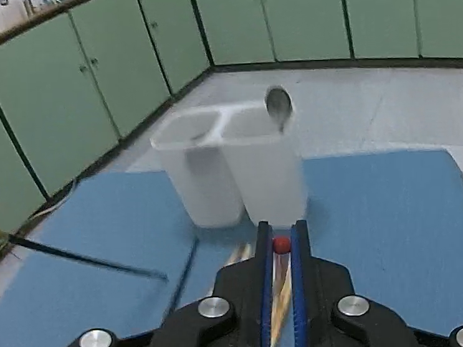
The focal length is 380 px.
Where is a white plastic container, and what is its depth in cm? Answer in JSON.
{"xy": [188, 144], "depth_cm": 37.3}
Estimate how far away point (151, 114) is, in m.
2.020
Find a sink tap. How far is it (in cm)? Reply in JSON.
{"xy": [29, 6], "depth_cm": 161.6}
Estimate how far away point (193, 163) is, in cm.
38.6
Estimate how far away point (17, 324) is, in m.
0.344
